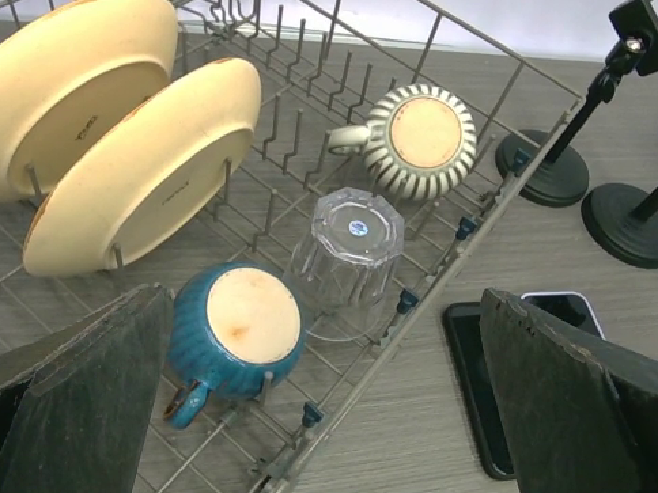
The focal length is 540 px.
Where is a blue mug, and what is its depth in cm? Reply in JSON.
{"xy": [237, 317], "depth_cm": 31.1}
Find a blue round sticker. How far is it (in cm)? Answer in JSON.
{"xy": [358, 228], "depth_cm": 36.0}
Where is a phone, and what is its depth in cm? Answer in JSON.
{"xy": [570, 306], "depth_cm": 50.4}
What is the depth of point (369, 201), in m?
0.373
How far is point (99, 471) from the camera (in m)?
0.103
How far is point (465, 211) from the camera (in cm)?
56.0
